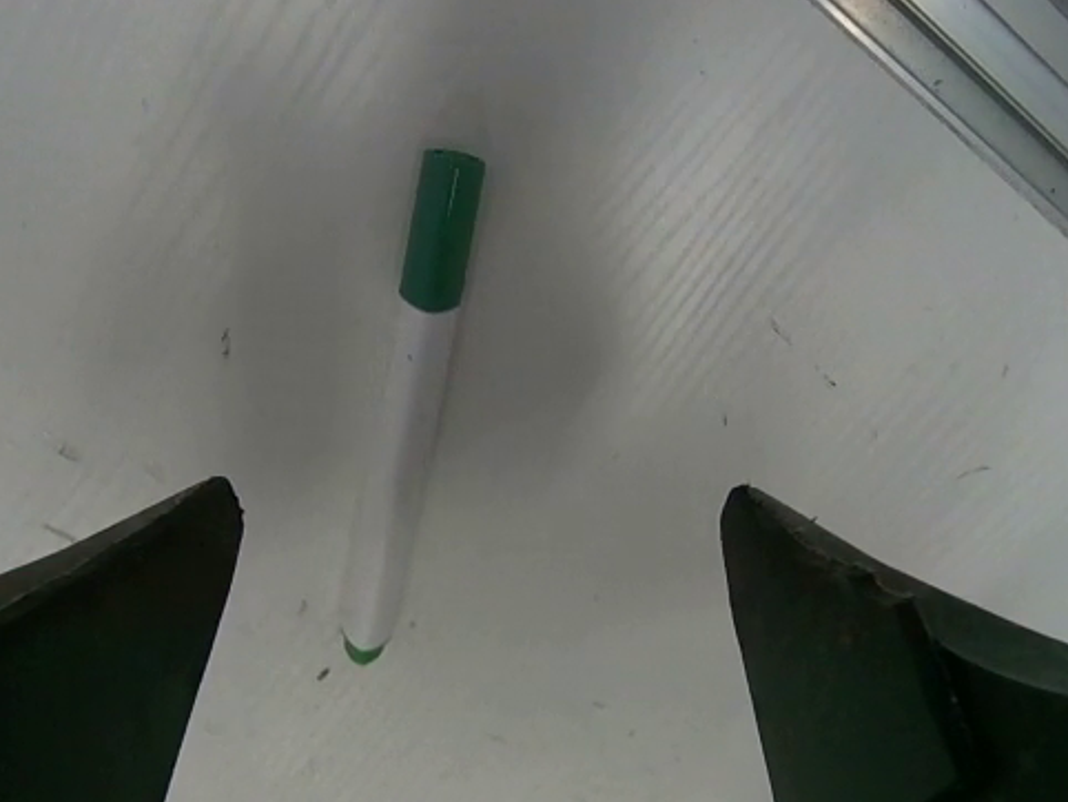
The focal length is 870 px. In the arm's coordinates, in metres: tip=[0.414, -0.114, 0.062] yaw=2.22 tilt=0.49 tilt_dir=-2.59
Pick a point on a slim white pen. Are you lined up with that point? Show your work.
Slim white pen: pixel (408, 466)
Where the gripper would land: (476, 398)
Error right in the picture ≈ -0.016 m
Error up in the picture ≈ -0.016 m
Picture right, in the arm's axes = (cos(yaw), sin(yaw)) = (cos(2.22), sin(2.22)) = (-0.605, 0.797)
Picture up, in the arm's axes = (-sin(yaw), cos(yaw)) = (-0.797, -0.605)
Move = error right × picture right + error up × picture up = -0.016 × (-0.605, 0.797) + (-0.016) × (-0.797, -0.605) = (0.022, -0.003) m
New position = tip + move = (0.414, -0.114) + (0.022, -0.003) = (0.436, -0.117) m
Length of the move = √(0.022² + (-0.003)²) = 0.022 m
Lined up (within 0.02 m)? 0.022 ≥ 0.02, so no
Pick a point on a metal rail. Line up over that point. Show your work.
Metal rail: pixel (958, 23)
Where the gripper would land: (476, 398)
Error right in the picture ≈ 0.098 m
Error up in the picture ≈ 0.079 m
Picture right, in the arm's axes = (cos(yaw), sin(yaw)) = (cos(2.22), sin(2.22)) = (-0.605, 0.797)
Picture up, in the arm's axes = (-sin(yaw), cos(yaw)) = (-0.797, -0.605)
Move = error right × picture right + error up × picture up = 0.098 × (-0.605, 0.797) + 0.079 × (-0.797, -0.605) = (-0.122, 0.030) m
New position = tip + move = (0.414, -0.114) + (-0.122, 0.030) = (0.292, -0.084) m
Length of the move = √((-0.122)² + 0.030²) = 0.126 m
Lined up before moving (within 0.02 m)? 0.126 ≥ 0.02, so no
